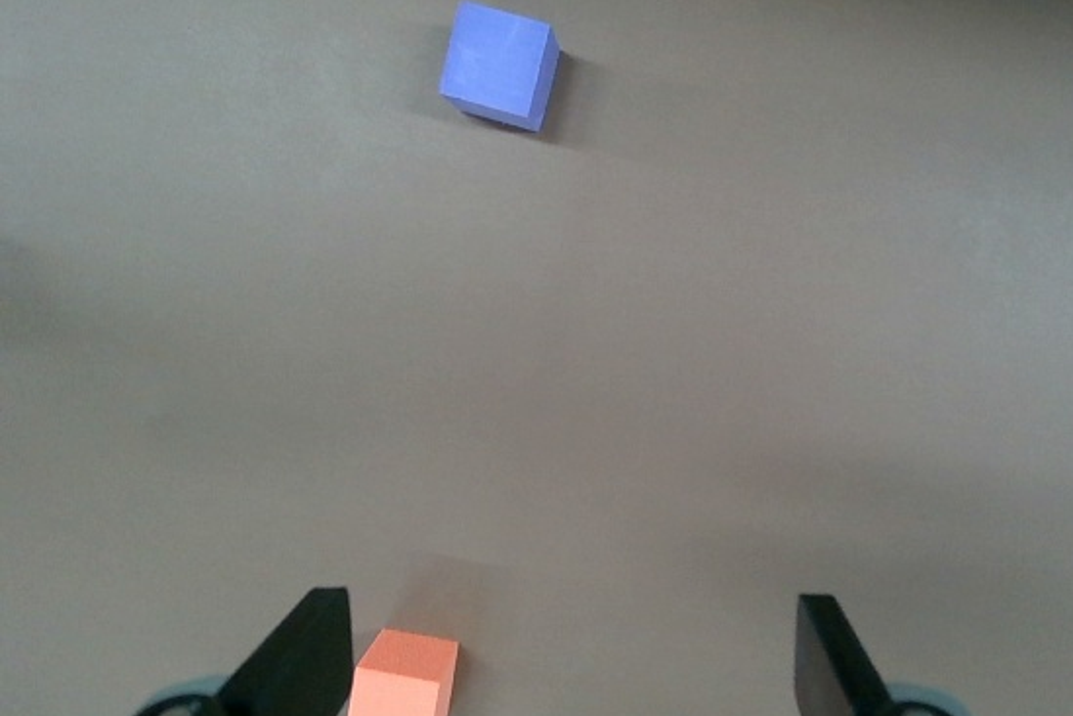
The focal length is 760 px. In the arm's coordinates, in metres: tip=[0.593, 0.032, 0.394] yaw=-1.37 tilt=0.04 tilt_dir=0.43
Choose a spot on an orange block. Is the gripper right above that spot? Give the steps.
Orange block: pixel (401, 681)
Going straight down, the gripper lands at: (615, 369)
Gap right in the picture ≈ -0.152 m
Gap up in the picture ≈ -0.212 m
Picture right, in the arm's axes = (cos(yaw), sin(yaw)) = (cos(-1.37), sin(-1.37)) = (0.199, -0.980)
Picture up, in the arm's axes = (-sin(yaw), cos(yaw)) = (0.980, 0.199)
Move = gap right × picture right + gap up × picture up = -0.152 × (0.199, -0.980) + (-0.212) × (0.980, 0.199) = (-0.238, 0.107) m
Target = tip + move = (0.593, 0.032) + (-0.238, 0.107) = (0.355, 0.139) m
Distance to move = √((-0.238)² + 0.107²) = 0.261 m
Lined up (within 0.02 m)? 0.261 ≥ 0.02, so no
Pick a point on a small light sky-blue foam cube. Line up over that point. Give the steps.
Small light sky-blue foam cube: pixel (501, 53)
Going straight down, the gripper lands at: (615, 369)
Gap right in the picture ≈ -0.069 m
Gap up in the picture ≈ 0.210 m
Picture right, in the arm's axes = (cos(yaw), sin(yaw)) = (cos(-1.37), sin(-1.37)) = (0.199, -0.980)
Picture up, in the arm's axes = (-sin(yaw), cos(yaw)) = (0.980, 0.199)
Move = gap right × picture right + gap up × picture up = -0.069 × (0.199, -0.980) + 0.210 × (0.980, 0.199) = (0.192, 0.109) m
Target = tip + move = (0.593, 0.032) + (0.192, 0.109) = (0.785, 0.141) m
Distance to move = √(0.192² + 0.109²) = 0.221 m
Lined up to begin with (within 0.02 m)? 0.221 ≥ 0.02, so no
